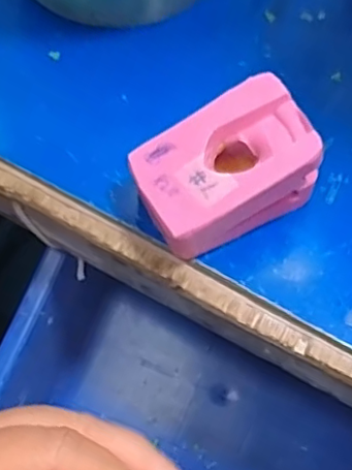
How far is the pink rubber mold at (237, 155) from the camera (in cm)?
26.0
